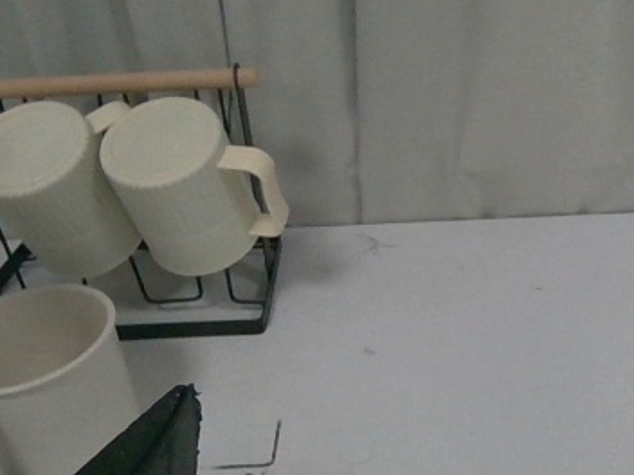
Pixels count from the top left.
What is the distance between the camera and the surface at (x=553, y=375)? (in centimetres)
46.9

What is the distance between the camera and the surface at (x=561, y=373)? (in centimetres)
47.0

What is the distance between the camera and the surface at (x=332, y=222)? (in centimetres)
65.4

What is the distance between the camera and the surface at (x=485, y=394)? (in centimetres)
45.8

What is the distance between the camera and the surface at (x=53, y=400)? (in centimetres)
38.1

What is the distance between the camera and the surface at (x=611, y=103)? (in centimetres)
55.9

